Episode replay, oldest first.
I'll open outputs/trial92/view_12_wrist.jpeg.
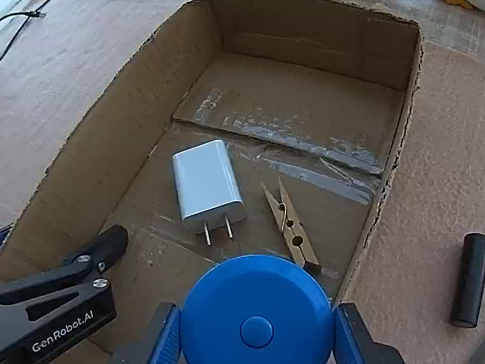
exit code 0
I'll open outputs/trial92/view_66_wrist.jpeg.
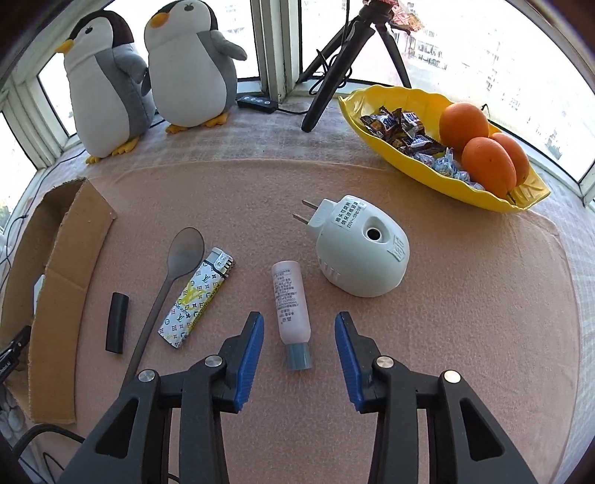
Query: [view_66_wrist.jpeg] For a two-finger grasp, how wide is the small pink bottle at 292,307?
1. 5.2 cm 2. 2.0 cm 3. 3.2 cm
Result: 2
